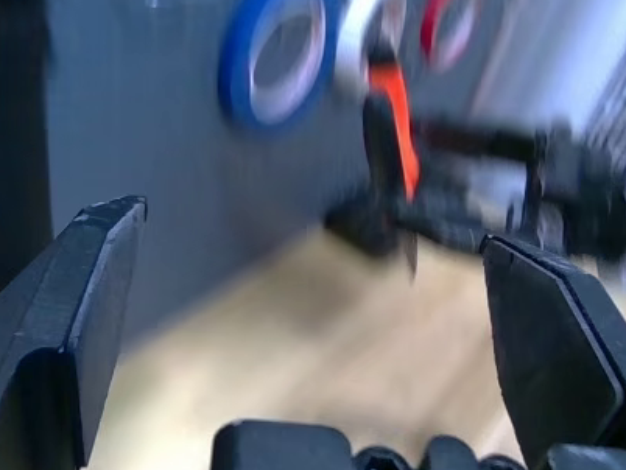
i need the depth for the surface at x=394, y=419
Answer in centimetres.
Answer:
44.9 cm
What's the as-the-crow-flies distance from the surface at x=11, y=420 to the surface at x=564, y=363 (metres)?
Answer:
0.079 m
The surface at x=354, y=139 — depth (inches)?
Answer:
21.4 in
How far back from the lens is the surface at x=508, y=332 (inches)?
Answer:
4.5 in
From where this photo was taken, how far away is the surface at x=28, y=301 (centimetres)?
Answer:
8.6 cm
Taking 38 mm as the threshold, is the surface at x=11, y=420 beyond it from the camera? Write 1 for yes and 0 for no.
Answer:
1
